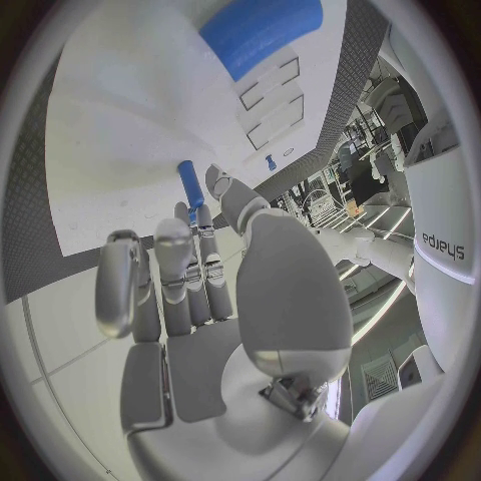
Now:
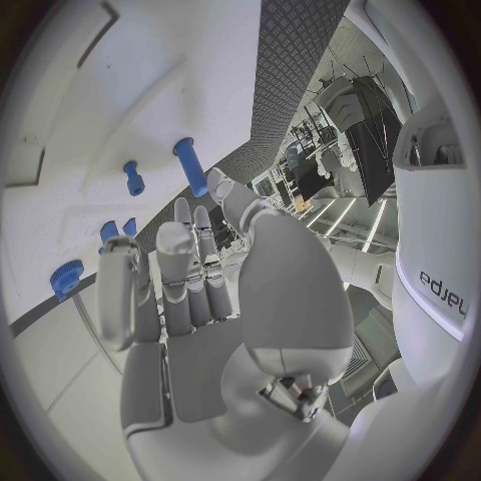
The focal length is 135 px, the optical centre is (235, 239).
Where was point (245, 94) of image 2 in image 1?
[317, 126]
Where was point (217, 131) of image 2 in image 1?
[302, 143]
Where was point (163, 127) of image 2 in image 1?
[285, 141]
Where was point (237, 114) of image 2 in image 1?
[312, 135]
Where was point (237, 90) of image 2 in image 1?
[315, 125]
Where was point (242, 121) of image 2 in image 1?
[313, 138]
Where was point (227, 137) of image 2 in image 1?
[305, 146]
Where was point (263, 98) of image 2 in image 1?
[325, 125]
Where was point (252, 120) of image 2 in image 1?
[318, 136]
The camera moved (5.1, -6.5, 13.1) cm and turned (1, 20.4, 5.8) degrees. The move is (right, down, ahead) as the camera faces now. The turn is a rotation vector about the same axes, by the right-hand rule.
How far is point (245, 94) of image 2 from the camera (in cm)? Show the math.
In image 1: (317, 126)
Lens distortion: too large to triangulate
Estimated depth ~ 10.3 cm
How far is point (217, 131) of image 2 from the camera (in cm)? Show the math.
In image 1: (302, 143)
Lens distortion: too large to triangulate
Estimated depth ~ 13.3 cm
